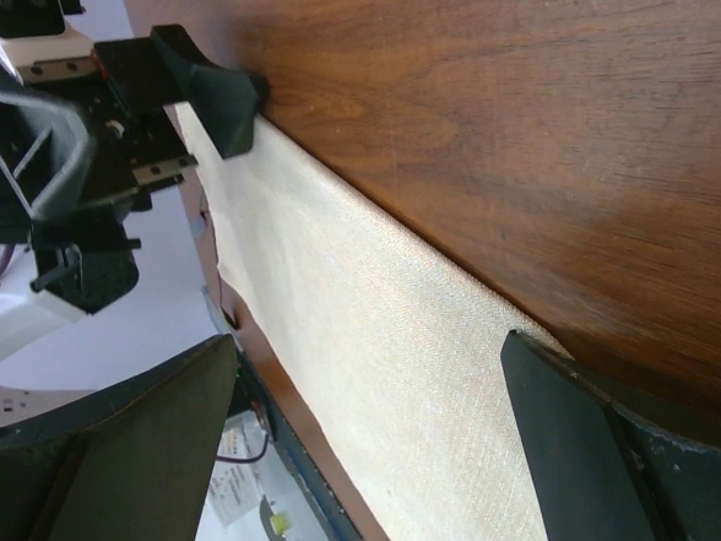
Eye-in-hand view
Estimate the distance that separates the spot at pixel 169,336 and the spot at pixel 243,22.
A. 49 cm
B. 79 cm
B.

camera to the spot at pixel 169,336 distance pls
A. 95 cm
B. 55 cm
A.

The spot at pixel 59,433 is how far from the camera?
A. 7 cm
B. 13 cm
A.

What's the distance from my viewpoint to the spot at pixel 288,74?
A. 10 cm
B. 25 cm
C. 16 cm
B.

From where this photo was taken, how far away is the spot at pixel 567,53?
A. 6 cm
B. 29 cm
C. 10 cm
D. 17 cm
C.

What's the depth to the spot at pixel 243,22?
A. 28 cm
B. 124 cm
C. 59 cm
A.

